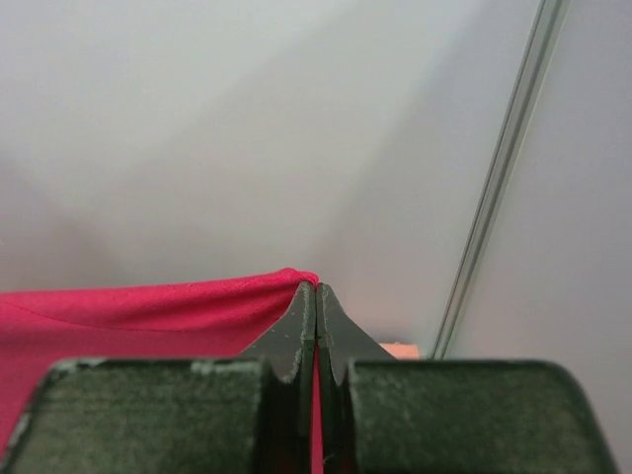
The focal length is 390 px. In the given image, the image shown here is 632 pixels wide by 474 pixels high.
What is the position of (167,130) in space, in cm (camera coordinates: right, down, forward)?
(-26.4, -19.1, 66.4)

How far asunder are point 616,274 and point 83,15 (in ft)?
2.61

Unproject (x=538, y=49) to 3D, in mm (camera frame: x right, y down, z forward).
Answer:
(320, -280, 560)

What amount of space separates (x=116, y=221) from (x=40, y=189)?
145mm

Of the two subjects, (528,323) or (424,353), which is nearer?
(528,323)

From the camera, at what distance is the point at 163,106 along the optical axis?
64.3 centimetres

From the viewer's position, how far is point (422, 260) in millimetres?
793

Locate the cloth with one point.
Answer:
[138,316]

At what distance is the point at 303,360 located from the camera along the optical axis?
7.8 centimetres

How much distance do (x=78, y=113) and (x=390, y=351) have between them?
29.68 inches

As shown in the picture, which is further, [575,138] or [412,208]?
[412,208]

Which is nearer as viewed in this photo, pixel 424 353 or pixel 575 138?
pixel 575 138

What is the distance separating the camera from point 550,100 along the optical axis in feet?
1.82

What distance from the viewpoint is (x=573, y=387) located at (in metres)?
0.03

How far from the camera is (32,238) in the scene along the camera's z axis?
78.9 centimetres

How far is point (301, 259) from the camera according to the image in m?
0.80

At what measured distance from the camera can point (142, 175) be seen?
2.327ft

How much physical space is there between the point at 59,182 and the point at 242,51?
0.43m
